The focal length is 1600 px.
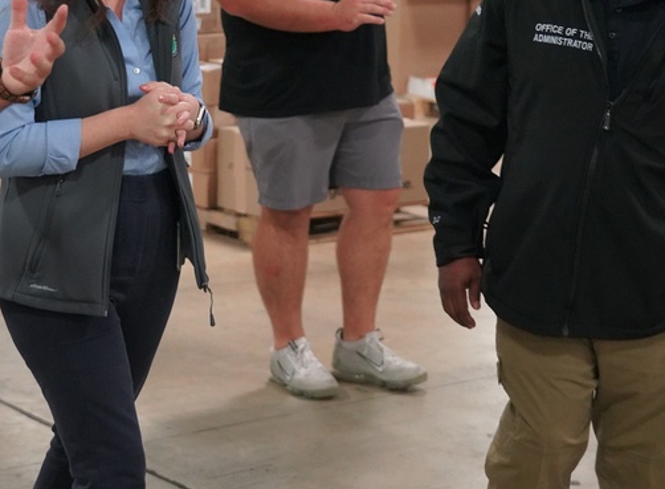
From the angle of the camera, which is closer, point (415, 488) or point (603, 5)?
point (603, 5)

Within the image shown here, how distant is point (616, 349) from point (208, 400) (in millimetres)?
2113

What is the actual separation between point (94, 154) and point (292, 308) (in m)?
2.02

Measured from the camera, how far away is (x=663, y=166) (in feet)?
8.80

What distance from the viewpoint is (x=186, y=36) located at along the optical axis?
9.87 ft

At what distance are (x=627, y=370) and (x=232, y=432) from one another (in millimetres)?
1843

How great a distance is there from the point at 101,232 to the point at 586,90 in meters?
0.85

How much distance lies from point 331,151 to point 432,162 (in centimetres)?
170

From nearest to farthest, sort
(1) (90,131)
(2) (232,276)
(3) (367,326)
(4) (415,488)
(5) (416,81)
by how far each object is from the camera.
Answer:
1. (1) (90,131)
2. (4) (415,488)
3. (3) (367,326)
4. (2) (232,276)
5. (5) (416,81)

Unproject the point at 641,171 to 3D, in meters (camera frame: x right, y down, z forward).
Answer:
(0.51, -0.12, 2.68)

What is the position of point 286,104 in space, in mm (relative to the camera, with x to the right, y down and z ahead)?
(-129, -396, 4494)

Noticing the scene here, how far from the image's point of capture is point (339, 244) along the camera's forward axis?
476cm

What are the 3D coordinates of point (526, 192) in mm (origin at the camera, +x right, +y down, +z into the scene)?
(329, -88, 2737)

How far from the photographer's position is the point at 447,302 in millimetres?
2934

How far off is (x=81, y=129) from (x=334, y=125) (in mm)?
1955

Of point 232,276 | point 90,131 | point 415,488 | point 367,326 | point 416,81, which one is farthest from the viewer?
point 416,81

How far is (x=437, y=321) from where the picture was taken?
219 inches

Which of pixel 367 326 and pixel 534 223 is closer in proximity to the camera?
pixel 534 223

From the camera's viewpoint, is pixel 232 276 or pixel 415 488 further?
pixel 232 276

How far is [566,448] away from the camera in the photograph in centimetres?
277

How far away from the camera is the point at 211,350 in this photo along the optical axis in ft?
16.9

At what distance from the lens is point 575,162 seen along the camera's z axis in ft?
8.84

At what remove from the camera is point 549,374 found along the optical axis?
2.77 metres
